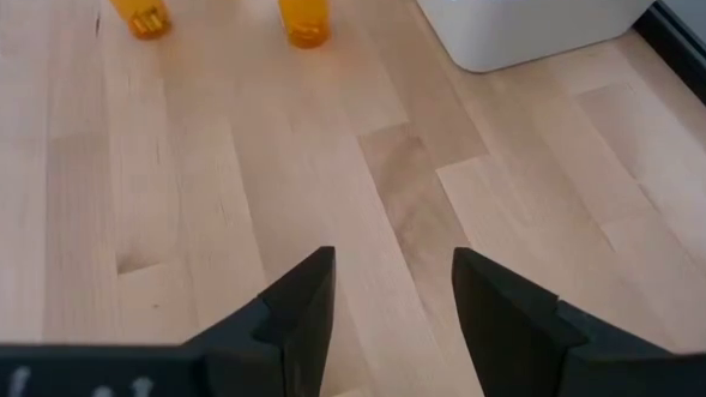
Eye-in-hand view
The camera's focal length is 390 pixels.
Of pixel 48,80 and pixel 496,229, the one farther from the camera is pixel 48,80.
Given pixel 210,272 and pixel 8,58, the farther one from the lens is pixel 8,58.
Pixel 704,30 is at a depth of 13.1 inches.
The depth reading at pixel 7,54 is 14.0 inches.
